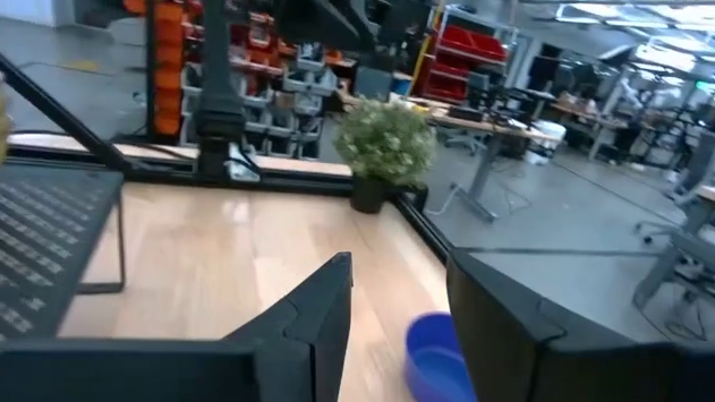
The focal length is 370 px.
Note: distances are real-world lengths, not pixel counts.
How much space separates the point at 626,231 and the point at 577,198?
0.698m

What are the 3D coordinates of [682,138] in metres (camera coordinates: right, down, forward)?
(4.270, -0.819, 4.642)

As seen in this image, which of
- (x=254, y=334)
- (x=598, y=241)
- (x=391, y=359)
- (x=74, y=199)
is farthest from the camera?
(x=598, y=241)

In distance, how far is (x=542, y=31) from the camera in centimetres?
481.1

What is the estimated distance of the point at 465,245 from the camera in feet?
8.429

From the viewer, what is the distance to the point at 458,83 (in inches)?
185.11

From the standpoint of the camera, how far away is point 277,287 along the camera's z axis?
1.551 feet

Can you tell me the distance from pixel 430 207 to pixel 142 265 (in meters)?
2.727

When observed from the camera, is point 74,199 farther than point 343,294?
Yes

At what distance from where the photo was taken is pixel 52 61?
3.393 m

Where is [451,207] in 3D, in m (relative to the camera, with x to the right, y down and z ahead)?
(0.816, 0.058, 3.130)

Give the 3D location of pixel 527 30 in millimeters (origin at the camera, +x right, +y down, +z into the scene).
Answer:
(2317, -2333, 4864)

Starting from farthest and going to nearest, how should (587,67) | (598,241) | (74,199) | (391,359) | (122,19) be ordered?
(587,67), (598,241), (122,19), (391,359), (74,199)

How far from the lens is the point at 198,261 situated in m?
0.483

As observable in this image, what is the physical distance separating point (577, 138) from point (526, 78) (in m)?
1.154

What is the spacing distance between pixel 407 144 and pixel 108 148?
0.504m

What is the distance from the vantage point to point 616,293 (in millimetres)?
2423

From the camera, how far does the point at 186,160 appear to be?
2.324 ft

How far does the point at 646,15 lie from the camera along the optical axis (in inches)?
173.25

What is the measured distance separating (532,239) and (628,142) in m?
3.241

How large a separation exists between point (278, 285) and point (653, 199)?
545.0cm

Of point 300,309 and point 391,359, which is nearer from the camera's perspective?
point 300,309

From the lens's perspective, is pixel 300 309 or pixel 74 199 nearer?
pixel 300 309
